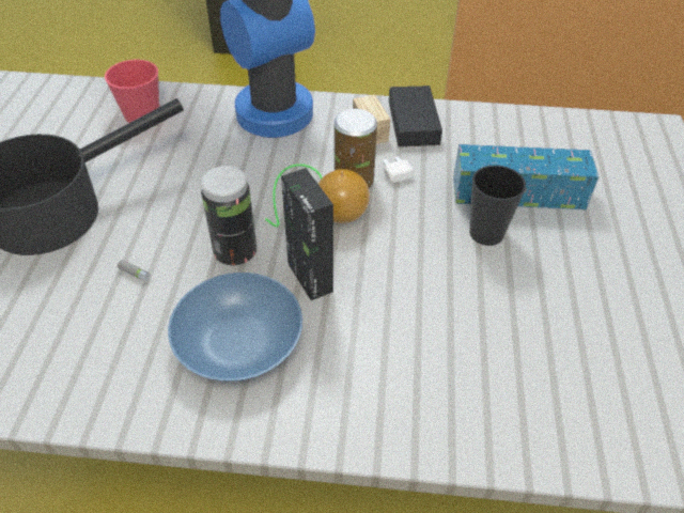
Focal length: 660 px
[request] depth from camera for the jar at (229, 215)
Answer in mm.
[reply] 884 millimetres or so.
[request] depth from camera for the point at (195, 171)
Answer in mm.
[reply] 1106 millimetres or so.
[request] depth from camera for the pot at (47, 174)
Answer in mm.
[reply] 1070 millimetres or so.
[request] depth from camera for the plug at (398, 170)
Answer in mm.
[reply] 1079 millimetres or so.
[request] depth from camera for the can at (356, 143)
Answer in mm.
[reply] 995 millimetres or so.
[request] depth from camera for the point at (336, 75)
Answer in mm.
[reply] 2443 millimetres or so.
